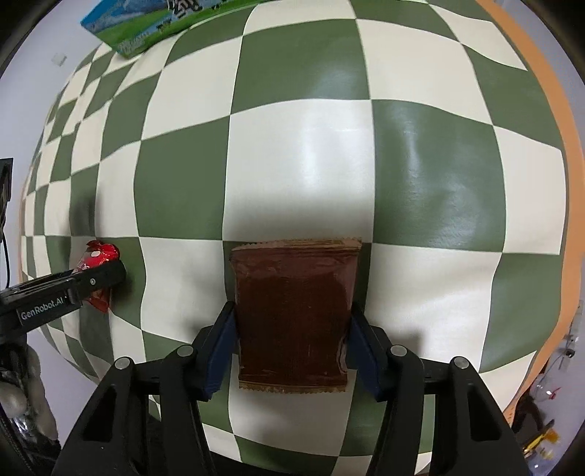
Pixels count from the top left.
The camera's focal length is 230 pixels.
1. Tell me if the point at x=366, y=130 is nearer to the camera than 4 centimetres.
No
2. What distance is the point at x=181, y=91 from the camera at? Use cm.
11.1 centimetres
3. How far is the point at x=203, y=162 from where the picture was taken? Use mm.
113 millimetres
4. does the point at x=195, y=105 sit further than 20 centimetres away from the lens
No
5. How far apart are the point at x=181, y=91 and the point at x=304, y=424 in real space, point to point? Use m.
0.234 metres
